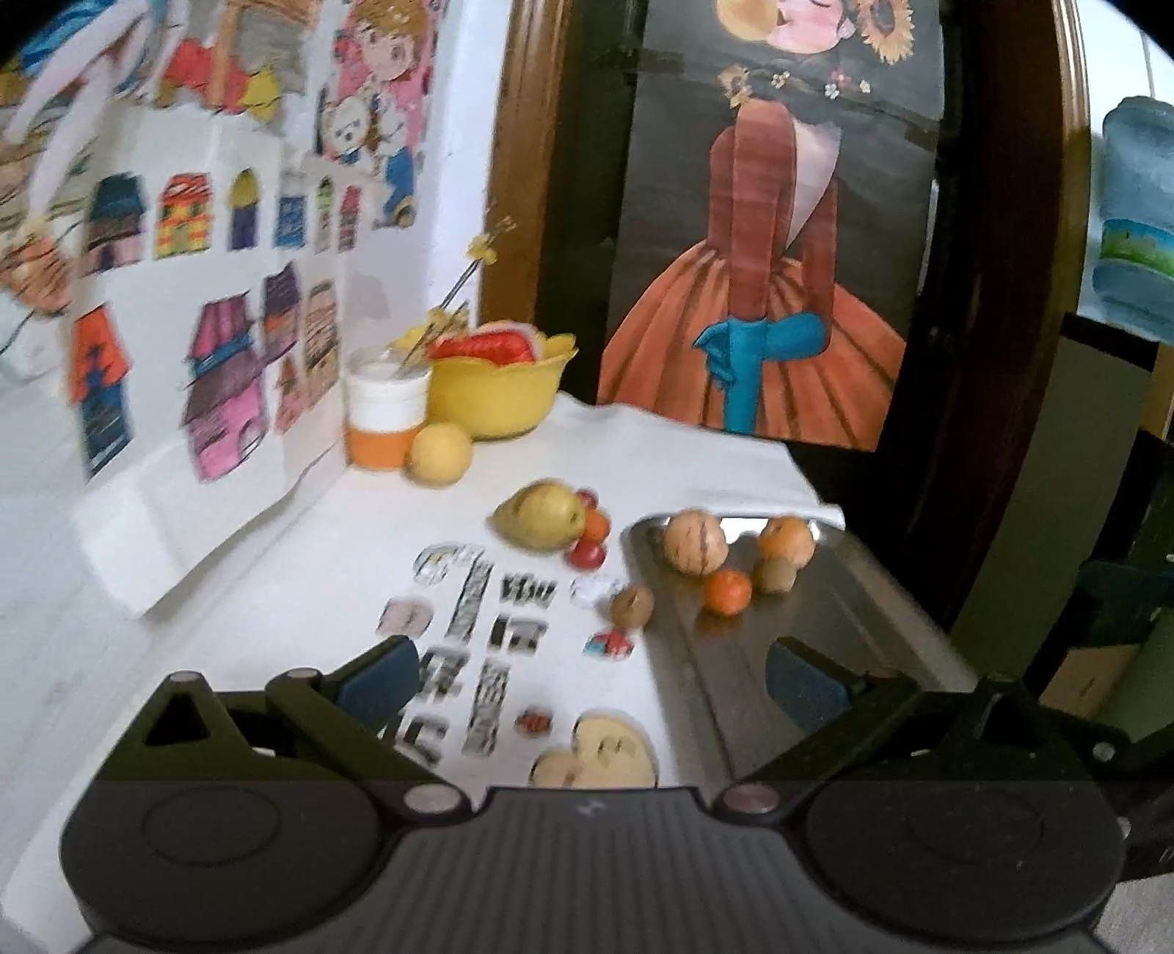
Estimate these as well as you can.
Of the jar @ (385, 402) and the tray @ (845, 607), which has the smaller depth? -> Looks like the tray.
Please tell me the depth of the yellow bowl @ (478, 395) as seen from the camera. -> Close to 53.4 cm.
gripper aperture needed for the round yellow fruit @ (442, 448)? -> Probably around 5.8 cm.
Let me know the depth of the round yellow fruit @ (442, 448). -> About 46.7 cm.
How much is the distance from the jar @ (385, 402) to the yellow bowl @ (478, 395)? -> 10.6 cm or so.
